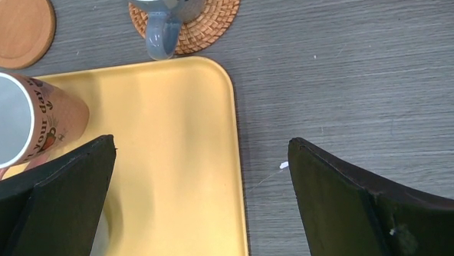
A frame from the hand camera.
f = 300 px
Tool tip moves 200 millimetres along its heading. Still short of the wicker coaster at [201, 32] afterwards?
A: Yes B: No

B

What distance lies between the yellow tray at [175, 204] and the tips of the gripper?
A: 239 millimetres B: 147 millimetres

B

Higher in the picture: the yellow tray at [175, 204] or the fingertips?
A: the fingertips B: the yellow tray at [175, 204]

A

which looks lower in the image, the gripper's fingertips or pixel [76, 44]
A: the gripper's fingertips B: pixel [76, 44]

A

